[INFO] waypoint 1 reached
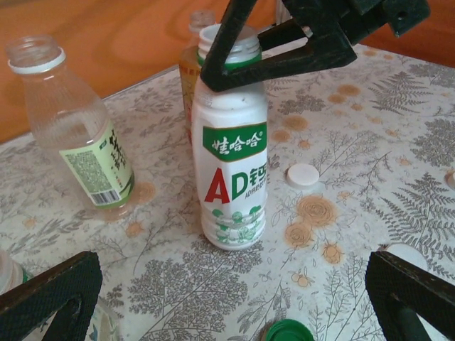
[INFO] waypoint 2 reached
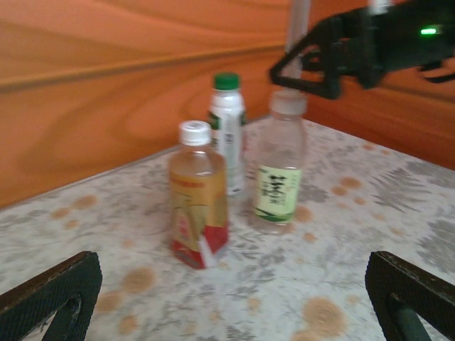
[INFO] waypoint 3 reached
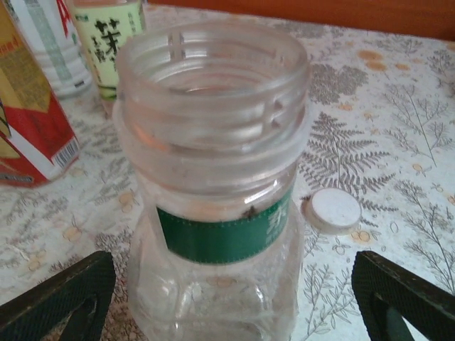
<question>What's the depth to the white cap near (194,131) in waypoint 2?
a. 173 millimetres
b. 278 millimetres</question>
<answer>b</answer>
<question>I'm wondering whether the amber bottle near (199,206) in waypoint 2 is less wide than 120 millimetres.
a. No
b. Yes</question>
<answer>b</answer>
